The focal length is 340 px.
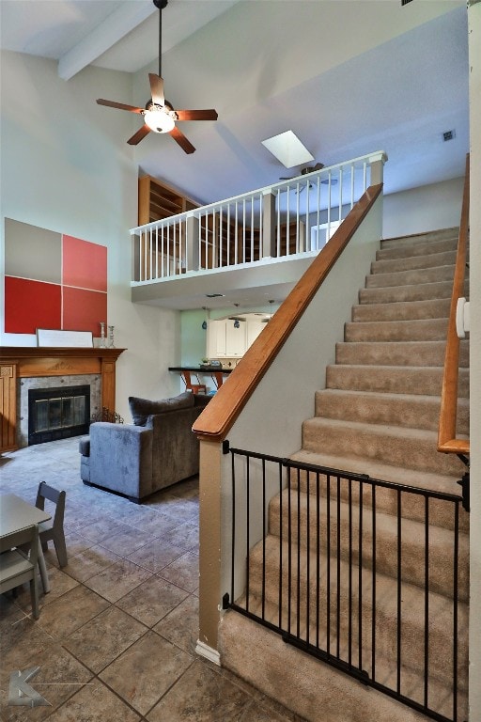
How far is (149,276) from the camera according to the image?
6777 mm

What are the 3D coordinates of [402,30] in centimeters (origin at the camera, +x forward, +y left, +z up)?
(357, -173, 352)

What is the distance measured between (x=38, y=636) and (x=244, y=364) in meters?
1.68

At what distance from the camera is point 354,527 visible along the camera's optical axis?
1.63 metres

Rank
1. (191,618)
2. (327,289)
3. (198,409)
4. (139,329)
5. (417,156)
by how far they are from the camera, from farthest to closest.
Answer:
(139,329), (417,156), (198,409), (327,289), (191,618)

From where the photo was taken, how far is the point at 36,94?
5.02 metres

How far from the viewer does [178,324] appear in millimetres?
8023

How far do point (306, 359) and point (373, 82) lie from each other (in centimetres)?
405

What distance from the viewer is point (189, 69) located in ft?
17.2

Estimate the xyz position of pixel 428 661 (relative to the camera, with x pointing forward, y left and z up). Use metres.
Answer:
(1.24, -0.70, -1.11)

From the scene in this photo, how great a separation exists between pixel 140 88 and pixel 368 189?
4.90 meters

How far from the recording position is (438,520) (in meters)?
1.59

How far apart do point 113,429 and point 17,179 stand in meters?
4.14

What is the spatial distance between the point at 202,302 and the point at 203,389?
6.92 ft

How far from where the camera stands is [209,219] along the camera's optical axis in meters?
7.86

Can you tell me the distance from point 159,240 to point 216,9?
3899mm

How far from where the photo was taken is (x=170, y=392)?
7871 millimetres

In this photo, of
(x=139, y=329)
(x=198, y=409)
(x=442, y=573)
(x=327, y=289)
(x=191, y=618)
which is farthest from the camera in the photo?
(x=139, y=329)

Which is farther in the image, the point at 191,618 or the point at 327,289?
the point at 327,289

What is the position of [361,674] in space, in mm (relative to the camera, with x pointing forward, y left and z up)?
(1203, -433, -1124)

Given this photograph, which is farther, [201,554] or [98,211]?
[98,211]

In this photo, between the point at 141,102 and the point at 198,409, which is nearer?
the point at 198,409

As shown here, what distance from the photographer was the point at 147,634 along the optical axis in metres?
1.65
